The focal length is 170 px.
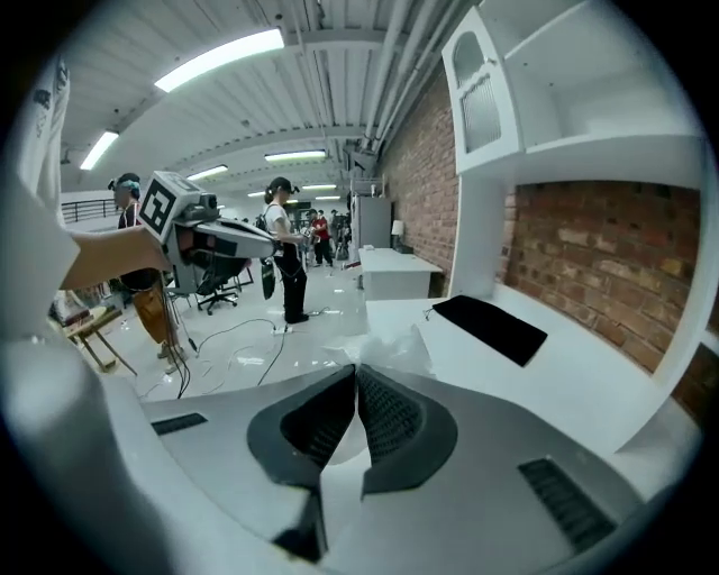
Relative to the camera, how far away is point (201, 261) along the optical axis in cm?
18.3

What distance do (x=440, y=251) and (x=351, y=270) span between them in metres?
1.143

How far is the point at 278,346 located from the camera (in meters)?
1.472

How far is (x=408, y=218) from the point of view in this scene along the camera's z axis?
1924mm

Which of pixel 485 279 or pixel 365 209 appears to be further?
pixel 365 209

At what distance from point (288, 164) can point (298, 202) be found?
113.4 centimetres

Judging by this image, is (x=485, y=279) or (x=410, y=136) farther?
(x=410, y=136)

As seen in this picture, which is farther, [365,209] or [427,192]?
[365,209]

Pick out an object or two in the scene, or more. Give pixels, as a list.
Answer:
- wad (392,349)

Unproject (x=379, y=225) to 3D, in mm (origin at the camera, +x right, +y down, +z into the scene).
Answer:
(328, -936, 2543)

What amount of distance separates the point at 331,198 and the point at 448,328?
15.383 feet

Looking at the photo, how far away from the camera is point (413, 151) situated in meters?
1.518

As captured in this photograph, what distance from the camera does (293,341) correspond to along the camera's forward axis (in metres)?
1.547

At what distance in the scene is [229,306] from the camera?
215.1 cm

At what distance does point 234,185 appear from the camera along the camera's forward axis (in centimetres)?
406.0

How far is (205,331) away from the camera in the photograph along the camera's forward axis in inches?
61.61

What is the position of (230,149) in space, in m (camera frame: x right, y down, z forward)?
(-2.453, -2.617, 2.283)

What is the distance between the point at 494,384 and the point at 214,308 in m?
3.034
